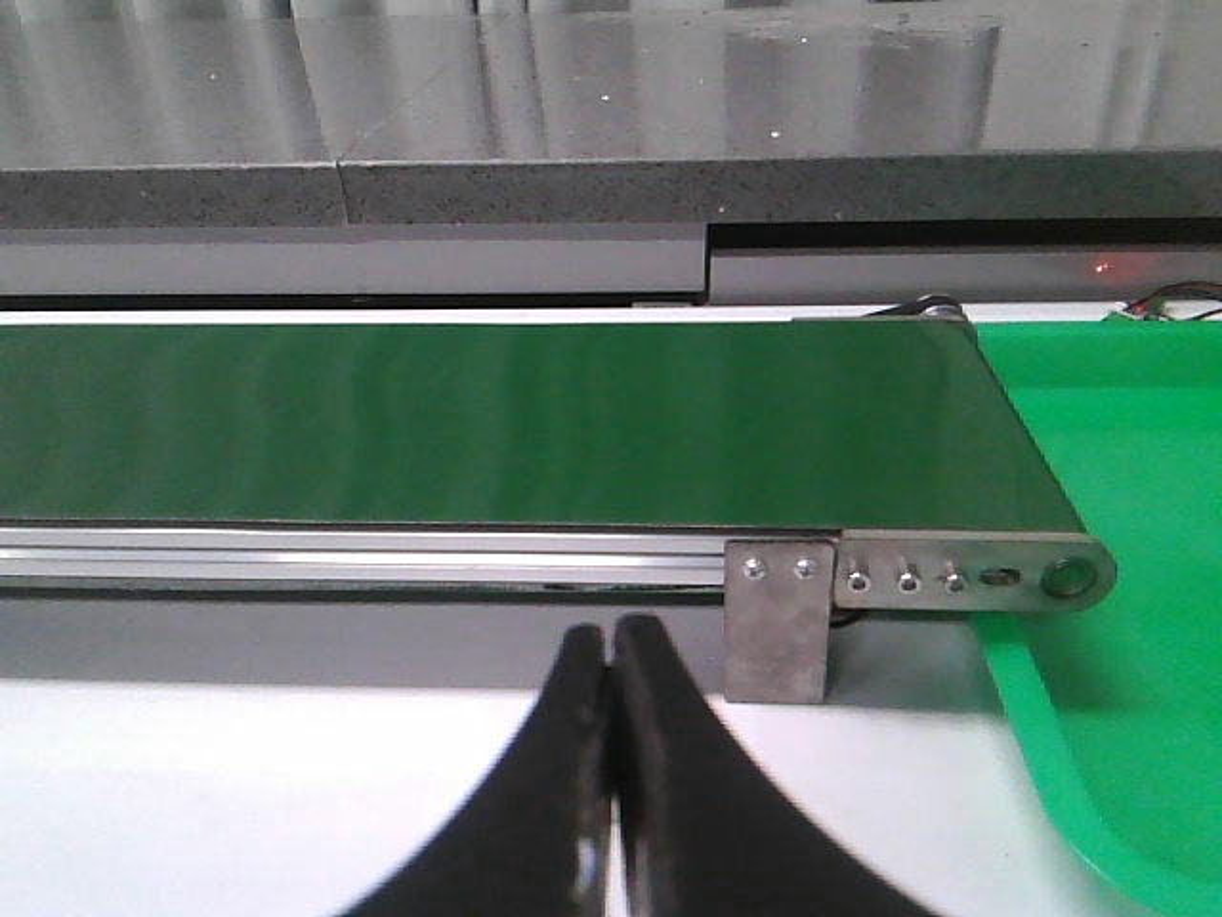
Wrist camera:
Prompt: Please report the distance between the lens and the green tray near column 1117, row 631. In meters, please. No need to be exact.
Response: 0.34

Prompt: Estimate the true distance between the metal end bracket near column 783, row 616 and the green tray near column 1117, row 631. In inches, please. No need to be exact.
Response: 5

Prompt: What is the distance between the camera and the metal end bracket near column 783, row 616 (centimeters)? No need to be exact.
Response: 30

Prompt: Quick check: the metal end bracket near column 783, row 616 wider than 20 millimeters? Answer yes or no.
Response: Yes

